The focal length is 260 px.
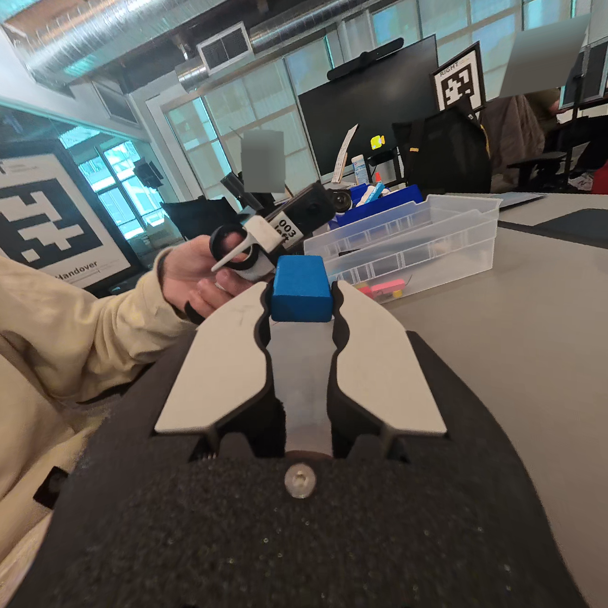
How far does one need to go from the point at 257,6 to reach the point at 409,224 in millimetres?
4875

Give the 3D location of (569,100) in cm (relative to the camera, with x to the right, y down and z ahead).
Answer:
(180.6, -138.4, 173.5)

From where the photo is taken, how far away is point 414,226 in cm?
54.6

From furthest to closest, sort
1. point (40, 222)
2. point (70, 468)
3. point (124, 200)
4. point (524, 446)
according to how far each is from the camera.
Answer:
point (124, 200) > point (40, 222) > point (70, 468) > point (524, 446)

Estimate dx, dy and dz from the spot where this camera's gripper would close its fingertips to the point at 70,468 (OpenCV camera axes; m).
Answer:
(-0.276, 0.205, 0.160)

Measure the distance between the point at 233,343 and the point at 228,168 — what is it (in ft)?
18.365

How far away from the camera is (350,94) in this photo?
317.9 centimetres

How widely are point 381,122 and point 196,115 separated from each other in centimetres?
327.3

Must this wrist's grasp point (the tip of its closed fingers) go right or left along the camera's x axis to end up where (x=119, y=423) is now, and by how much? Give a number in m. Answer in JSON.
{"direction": "left", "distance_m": 0.045}

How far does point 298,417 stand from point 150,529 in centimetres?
24.3

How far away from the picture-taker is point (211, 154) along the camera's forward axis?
4.741 meters

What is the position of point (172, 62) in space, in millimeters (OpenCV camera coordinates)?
(-1944, -3582, 3779)

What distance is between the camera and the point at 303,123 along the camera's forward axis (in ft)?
15.088

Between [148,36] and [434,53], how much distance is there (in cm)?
315.3

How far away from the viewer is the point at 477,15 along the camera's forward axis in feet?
13.114

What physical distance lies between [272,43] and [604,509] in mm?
5096

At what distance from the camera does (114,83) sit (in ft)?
12.433

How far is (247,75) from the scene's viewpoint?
426.2cm

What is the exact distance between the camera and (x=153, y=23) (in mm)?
2517

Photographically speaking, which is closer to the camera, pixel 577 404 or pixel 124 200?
pixel 577 404

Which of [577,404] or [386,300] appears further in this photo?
[386,300]

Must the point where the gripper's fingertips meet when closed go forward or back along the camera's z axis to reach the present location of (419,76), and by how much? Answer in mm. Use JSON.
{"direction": "forward", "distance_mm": 2933}

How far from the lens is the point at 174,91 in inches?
166.18

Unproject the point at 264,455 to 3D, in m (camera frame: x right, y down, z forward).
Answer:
(-0.035, 0.135, 0.227)

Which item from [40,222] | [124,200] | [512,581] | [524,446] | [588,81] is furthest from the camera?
[124,200]

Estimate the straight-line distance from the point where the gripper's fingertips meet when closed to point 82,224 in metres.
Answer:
0.675

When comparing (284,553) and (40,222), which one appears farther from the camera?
(40,222)
